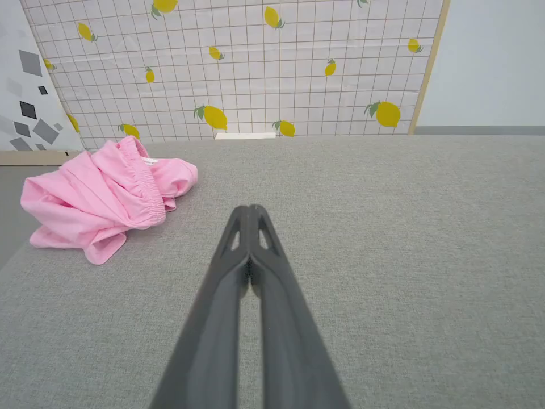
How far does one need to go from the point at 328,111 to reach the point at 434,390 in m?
0.882

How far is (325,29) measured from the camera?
2.639 feet

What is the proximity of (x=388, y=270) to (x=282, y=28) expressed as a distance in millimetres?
789

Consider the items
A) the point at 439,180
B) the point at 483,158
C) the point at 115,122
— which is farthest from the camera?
the point at 115,122

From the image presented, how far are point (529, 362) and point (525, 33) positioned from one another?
3.966 ft

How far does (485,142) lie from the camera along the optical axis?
0.473 metres

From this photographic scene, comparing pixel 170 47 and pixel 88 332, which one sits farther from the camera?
pixel 170 47

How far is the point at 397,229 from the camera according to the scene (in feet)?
0.999

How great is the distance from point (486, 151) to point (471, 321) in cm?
31.1

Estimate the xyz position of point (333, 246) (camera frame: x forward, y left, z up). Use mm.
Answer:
(288, -60, -41)

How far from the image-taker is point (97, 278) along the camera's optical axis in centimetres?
26.2

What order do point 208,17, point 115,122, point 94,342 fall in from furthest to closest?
point 115,122, point 208,17, point 94,342

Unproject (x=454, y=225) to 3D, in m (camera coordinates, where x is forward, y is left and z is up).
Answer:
(0.310, -0.188, -0.021)

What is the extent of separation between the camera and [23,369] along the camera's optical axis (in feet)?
0.662

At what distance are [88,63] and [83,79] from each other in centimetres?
6.6

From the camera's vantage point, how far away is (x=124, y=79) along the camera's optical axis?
0.882 metres

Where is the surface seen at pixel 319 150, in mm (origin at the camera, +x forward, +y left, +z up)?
(451, -73, 88)

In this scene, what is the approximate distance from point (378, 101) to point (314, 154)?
2.079 ft

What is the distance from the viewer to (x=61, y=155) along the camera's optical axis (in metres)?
1.077

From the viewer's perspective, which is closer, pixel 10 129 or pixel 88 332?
pixel 88 332

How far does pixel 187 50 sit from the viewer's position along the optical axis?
2.719 ft

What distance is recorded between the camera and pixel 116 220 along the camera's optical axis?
27.4 cm
